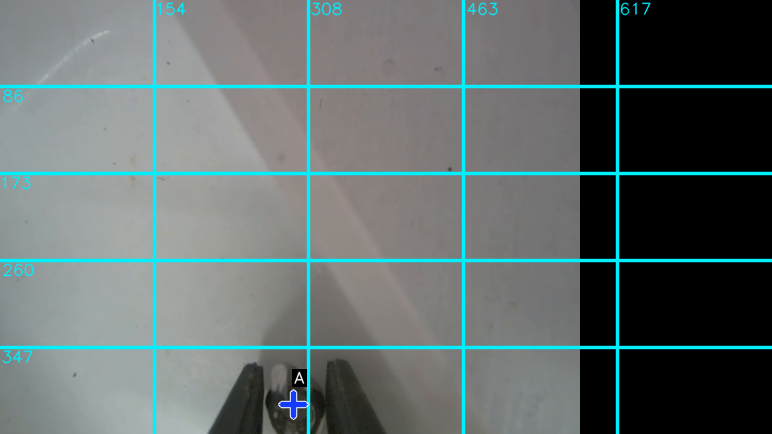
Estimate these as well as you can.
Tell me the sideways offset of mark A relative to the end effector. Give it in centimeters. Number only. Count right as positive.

0.4

